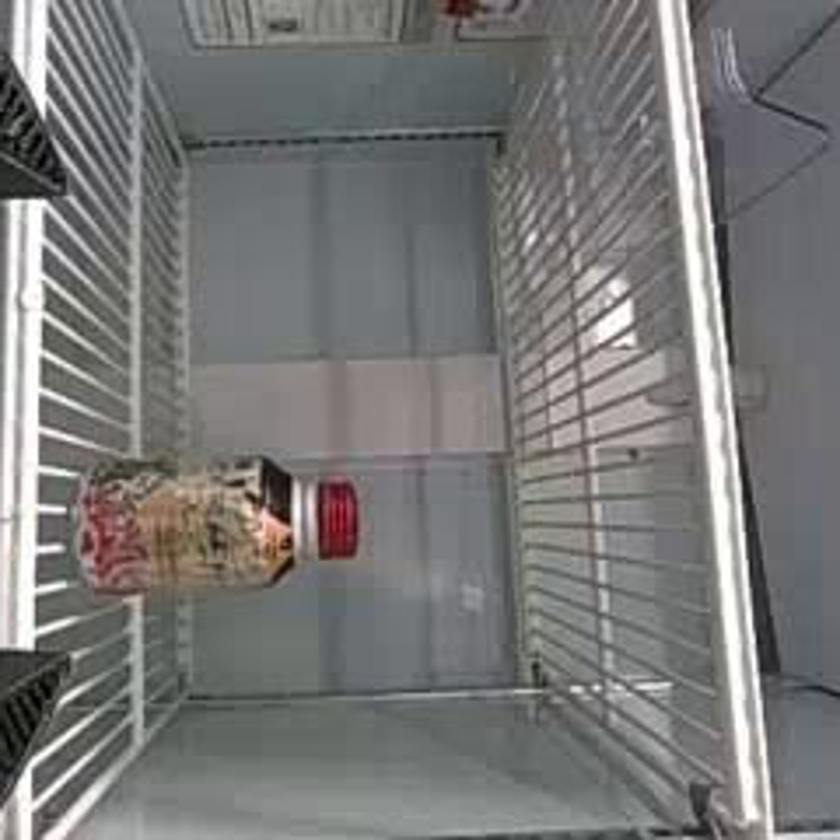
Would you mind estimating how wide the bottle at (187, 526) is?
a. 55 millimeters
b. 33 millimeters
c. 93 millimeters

a

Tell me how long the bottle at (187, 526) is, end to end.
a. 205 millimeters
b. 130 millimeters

b

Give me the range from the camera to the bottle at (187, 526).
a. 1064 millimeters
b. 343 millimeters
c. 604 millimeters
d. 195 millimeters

b

